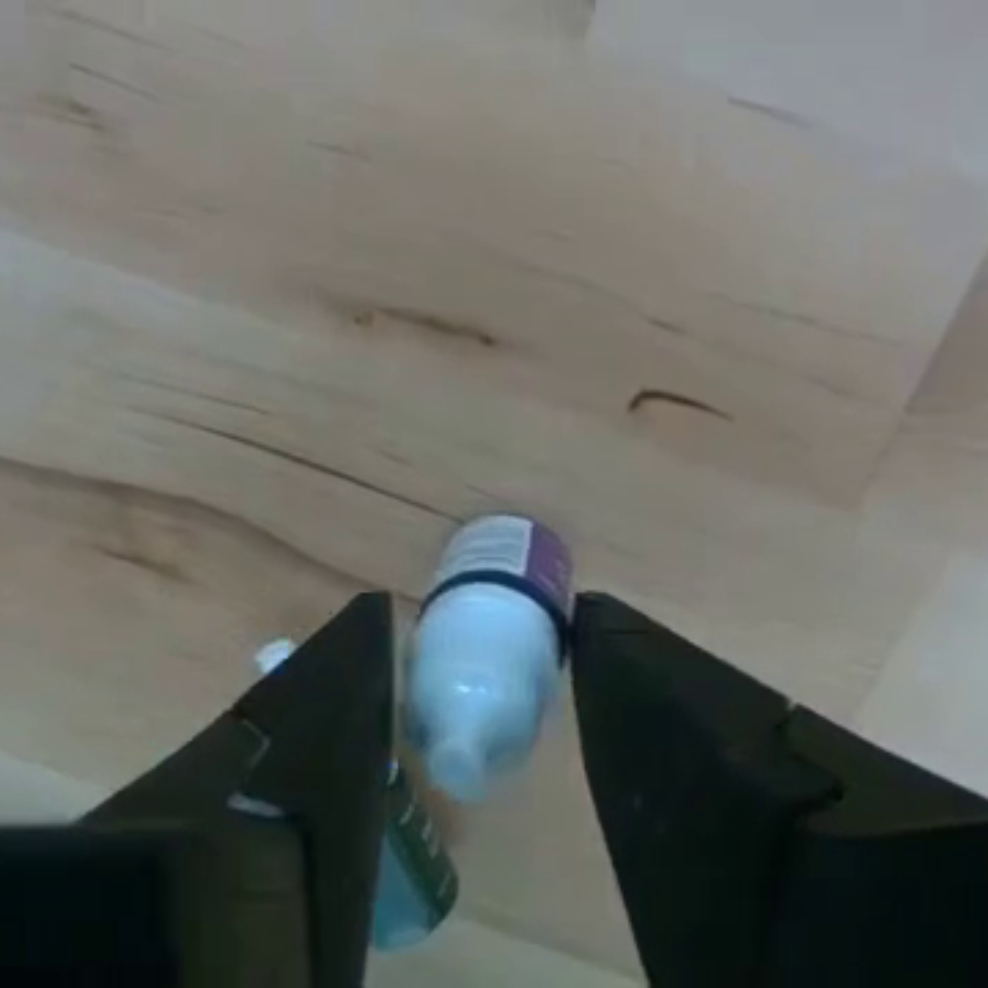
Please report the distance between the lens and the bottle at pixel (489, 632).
4 inches
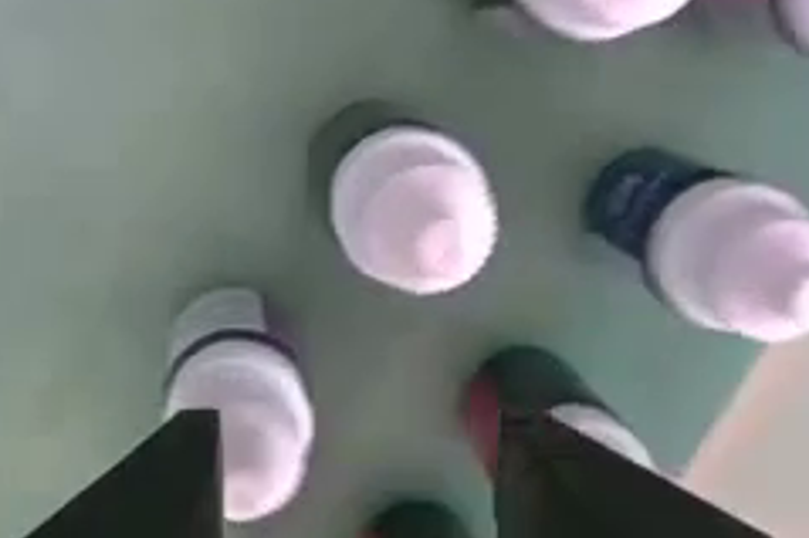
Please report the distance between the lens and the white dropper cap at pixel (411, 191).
5 inches
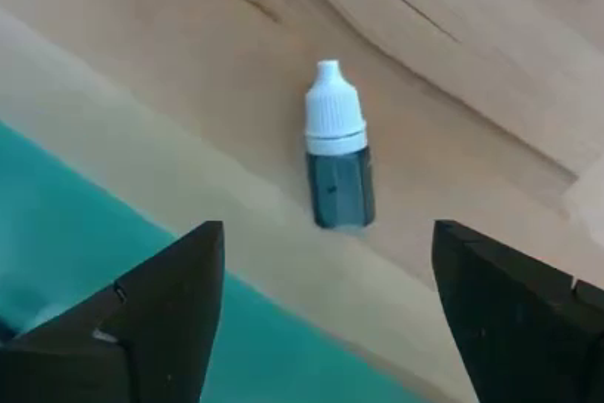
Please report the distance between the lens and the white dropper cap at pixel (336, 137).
5 inches
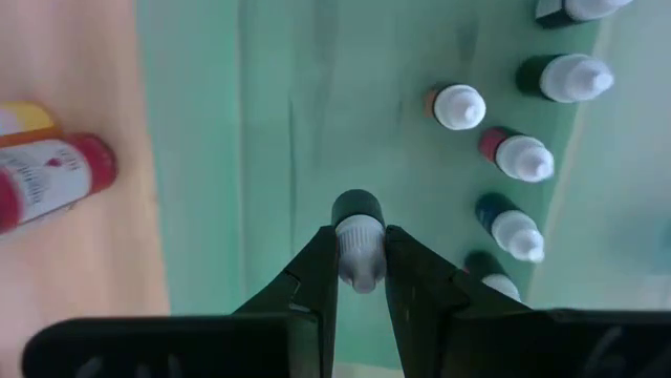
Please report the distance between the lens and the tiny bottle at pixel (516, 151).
5 inches
